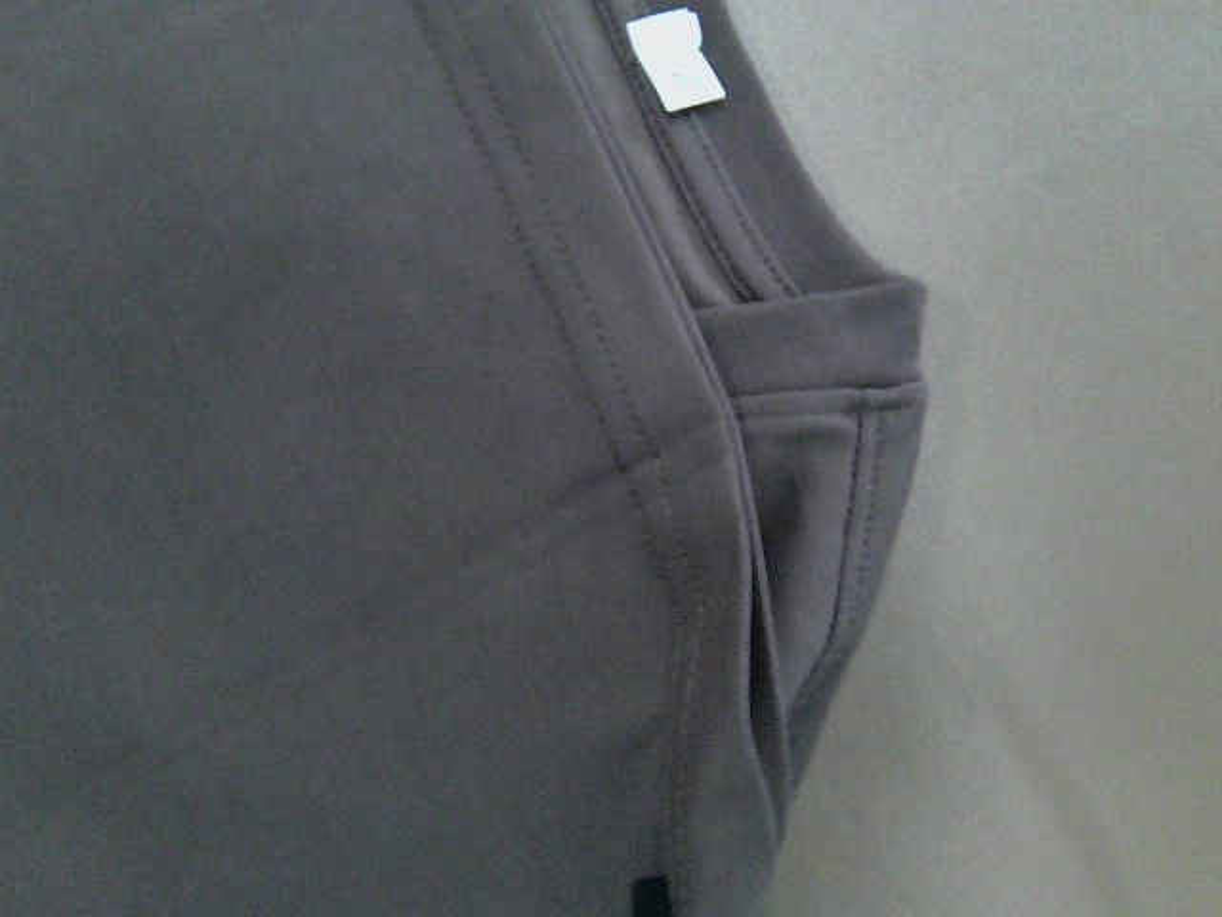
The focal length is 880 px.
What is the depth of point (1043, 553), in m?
0.16
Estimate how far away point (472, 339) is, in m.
0.16
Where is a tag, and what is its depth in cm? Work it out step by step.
Position in the image: (676, 60)
Opposite edges: (646, 72), (700, 52)
Size in pixels = √((700 − 646)² + (72 − 52)²) = 58 px
Real size ≈ 1.1 cm
Depth = focal length × real size / size in pixels = 880 × 1.1 / 58 = 16.7 cm
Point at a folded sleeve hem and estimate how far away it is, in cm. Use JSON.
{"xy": [821, 478], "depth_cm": 15.4}
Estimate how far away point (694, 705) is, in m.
0.15
